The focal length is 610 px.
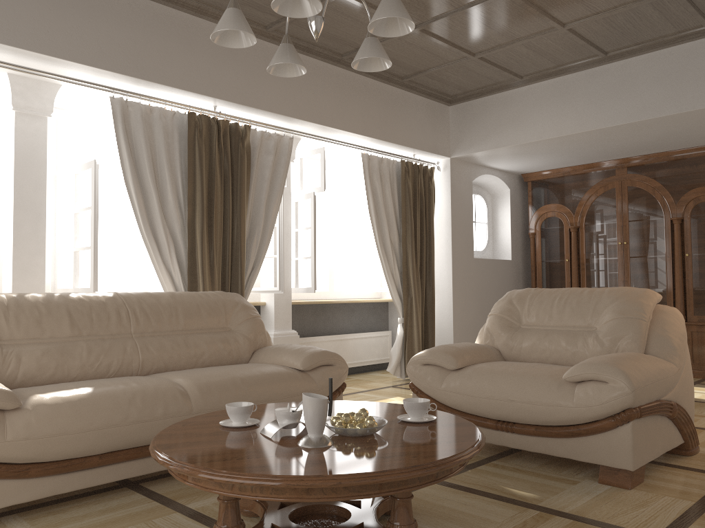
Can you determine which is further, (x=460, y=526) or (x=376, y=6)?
(x=376, y=6)

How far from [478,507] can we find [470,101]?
15.5 ft

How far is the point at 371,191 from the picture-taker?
5819 millimetres

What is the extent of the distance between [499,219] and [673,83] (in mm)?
2770

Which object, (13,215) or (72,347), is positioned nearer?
(72,347)

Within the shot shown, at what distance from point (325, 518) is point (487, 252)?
18.1 feet

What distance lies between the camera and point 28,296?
3076 mm

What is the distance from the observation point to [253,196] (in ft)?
16.1

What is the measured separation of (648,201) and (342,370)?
4.49m

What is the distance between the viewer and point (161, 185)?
14.2 feet

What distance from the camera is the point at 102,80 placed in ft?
13.3

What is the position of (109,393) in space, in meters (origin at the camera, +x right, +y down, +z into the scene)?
(-1.05, 0.56, 2.63)

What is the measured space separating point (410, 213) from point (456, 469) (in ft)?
14.2

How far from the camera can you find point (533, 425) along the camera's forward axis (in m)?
3.03

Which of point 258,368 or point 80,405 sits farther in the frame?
point 258,368

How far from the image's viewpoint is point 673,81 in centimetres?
495

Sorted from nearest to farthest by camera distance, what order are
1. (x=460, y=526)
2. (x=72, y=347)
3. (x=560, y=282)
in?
(x=460, y=526) < (x=72, y=347) < (x=560, y=282)

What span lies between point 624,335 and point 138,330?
8.57 feet

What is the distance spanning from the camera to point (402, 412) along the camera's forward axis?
247cm

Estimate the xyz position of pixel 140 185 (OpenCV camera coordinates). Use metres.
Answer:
(-1.47, -0.55, 4.24)

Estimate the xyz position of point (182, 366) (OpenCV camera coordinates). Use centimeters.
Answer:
(-95, 57, 341)

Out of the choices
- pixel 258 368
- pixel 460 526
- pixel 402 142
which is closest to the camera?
pixel 460 526

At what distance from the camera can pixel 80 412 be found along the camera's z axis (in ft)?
8.19
